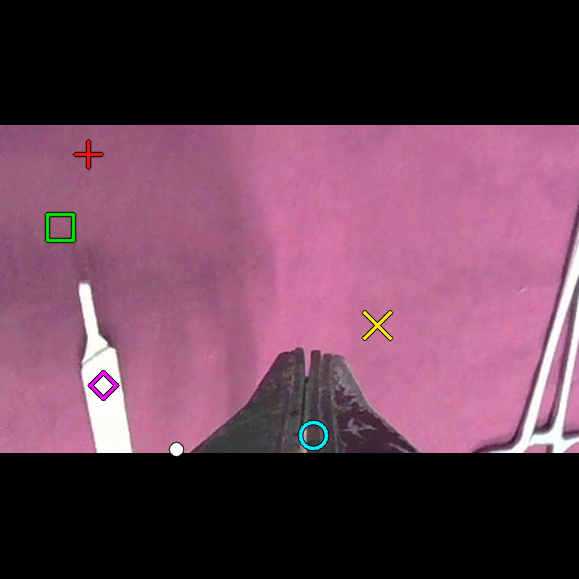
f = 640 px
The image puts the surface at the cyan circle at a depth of 9.3 cm.
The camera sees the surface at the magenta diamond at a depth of 17.7 cm.
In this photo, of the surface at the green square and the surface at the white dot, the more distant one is the surface at the white dot.
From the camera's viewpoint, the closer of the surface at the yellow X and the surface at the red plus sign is the surface at the red plus sign.
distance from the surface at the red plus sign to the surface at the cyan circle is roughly 9.7 cm
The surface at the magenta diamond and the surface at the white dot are 3.1 cm apart.
